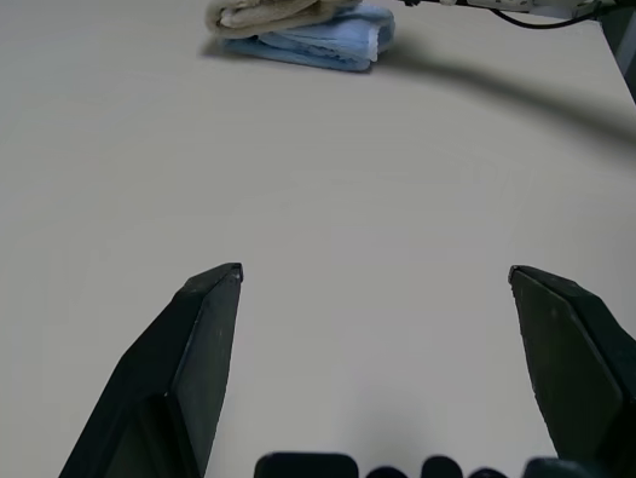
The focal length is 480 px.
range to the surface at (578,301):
0.092 m
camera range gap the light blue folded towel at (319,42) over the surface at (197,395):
0.360 m
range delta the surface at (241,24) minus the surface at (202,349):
0.352 m
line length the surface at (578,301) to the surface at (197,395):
0.074 m
